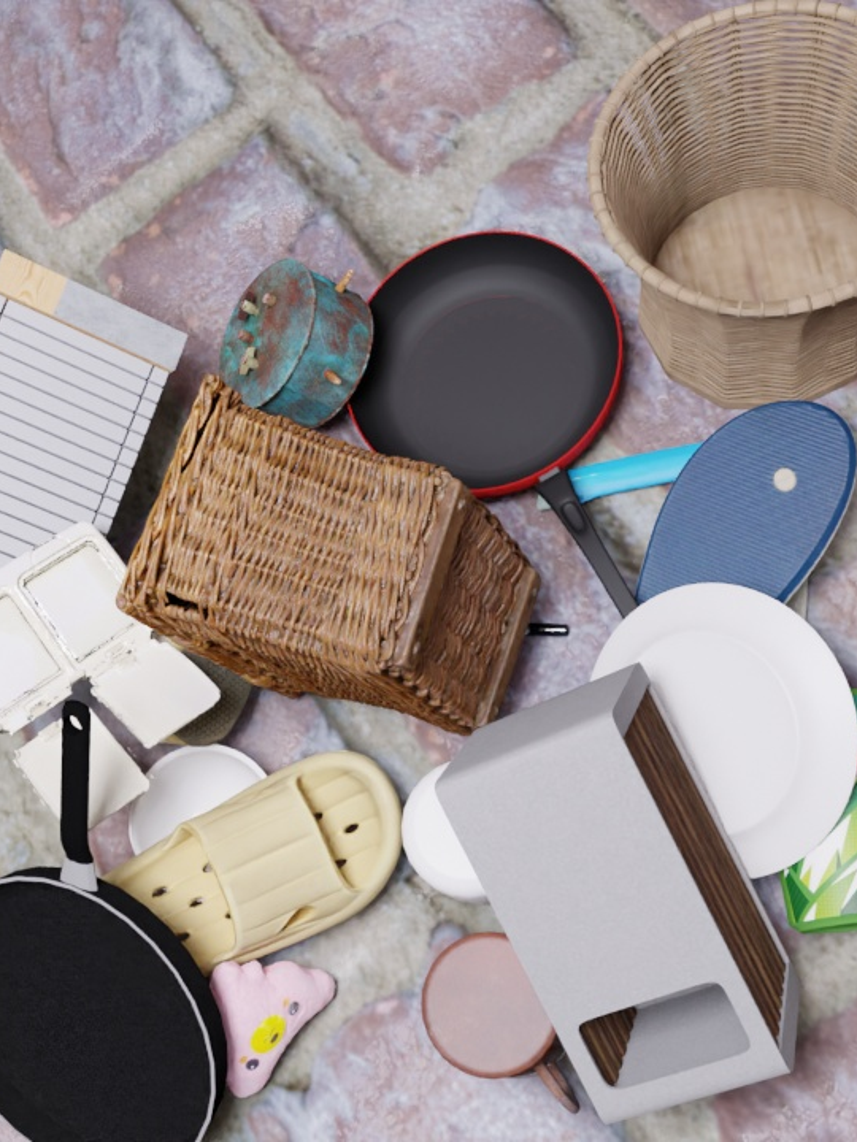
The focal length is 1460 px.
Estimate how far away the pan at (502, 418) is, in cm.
106.2
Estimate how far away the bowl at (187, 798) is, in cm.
104.9
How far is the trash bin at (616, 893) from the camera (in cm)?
87.5
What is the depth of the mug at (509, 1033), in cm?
92.8
